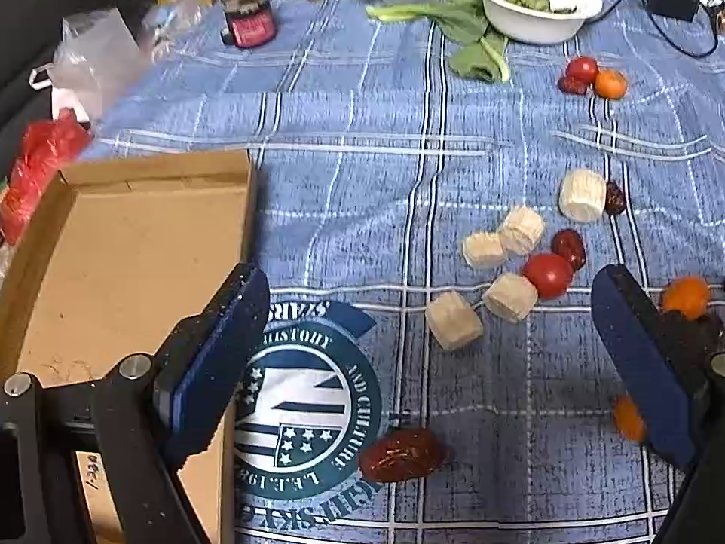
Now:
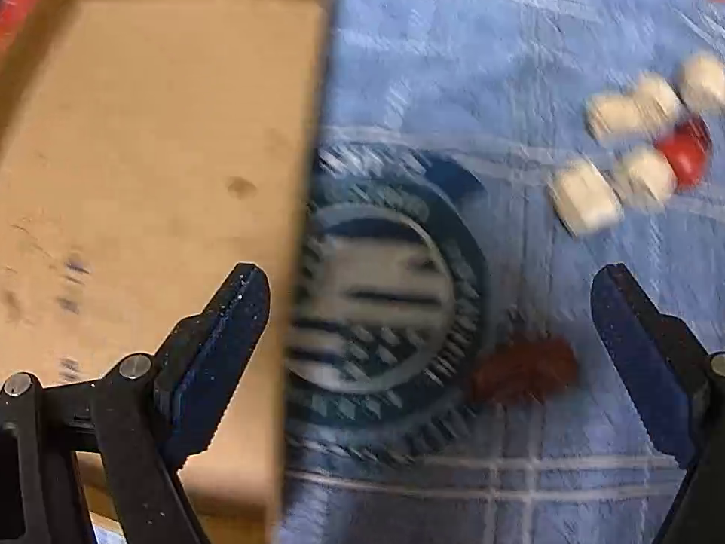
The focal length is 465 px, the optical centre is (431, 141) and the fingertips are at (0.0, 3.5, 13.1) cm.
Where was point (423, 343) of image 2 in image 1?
[333, 438]
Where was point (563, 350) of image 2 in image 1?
[439, 438]
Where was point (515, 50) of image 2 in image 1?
[405, 203]
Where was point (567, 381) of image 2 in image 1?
[442, 462]
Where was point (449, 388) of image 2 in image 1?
[352, 470]
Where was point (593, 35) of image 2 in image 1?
[475, 175]
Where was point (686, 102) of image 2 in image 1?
[565, 215]
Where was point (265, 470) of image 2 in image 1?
[219, 526]
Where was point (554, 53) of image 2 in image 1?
[437, 199]
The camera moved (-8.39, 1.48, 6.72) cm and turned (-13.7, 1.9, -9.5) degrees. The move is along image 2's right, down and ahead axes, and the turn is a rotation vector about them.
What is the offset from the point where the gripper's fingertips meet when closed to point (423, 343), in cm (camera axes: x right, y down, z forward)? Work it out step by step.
In image 1: (333, 438)
Lens distortion: too large to triangulate
Depth ~ 18.4 cm
Right of the camera ~ -0.3 cm
Down from the camera ~ 8.6 cm
Offset = (right, down, depth) - fingertips = (-0.3, 8.6, 18.4) - (0.0, 3.5, 13.1) = (-0.3, 5.1, 5.3) cm
Between the fingers? no
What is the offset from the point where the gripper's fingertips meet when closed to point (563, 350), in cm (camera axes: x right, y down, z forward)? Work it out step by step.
In image 1: (439, 438)
Lens distortion: too large to triangulate
Depth ~ 16.7 cm
Right of the camera ~ 5.3 cm
Down from the camera ~ 8.4 cm
Offset = (right, down, depth) - fingertips = (5.3, 8.4, 16.7) - (0.0, 3.5, 13.1) = (5.3, 4.9, 3.6) cm
Between the fingers? no
